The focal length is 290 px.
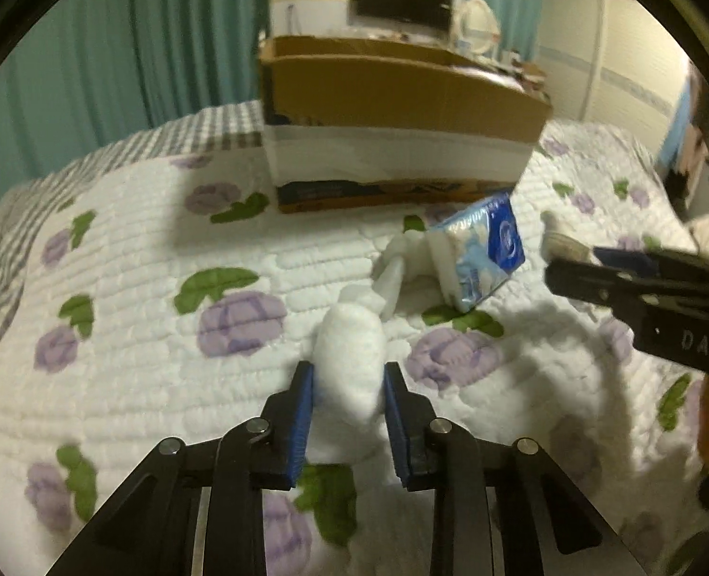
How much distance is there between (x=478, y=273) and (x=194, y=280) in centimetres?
16.7

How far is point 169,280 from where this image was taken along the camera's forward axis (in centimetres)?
15.8

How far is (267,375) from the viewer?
0.426ft

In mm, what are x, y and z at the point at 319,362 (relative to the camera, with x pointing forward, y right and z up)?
(114, -14, -30)

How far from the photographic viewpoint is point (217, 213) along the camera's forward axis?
0.648ft

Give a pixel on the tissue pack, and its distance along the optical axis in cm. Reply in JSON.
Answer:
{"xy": [479, 258], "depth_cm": 14.8}

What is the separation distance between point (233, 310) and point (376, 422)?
97 millimetres

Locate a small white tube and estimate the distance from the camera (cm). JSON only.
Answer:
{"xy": [391, 279], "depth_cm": 15.5}

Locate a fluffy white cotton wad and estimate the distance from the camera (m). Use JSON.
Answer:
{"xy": [349, 353], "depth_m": 0.111}

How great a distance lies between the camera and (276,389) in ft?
0.412

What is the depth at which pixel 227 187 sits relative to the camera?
215 millimetres

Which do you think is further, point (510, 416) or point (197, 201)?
point (197, 201)

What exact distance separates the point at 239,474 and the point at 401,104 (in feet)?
0.629

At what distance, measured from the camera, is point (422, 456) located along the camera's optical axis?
68 millimetres

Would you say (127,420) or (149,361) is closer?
(127,420)

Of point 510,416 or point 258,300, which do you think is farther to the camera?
point 258,300

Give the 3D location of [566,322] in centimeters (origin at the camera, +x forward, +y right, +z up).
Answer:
(15.9, 14.4, -2.2)

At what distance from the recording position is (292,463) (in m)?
0.065

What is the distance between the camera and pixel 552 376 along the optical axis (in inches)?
5.19

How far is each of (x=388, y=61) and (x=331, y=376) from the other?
6.42 inches

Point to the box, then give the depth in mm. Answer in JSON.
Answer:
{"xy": [396, 116], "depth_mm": 158}
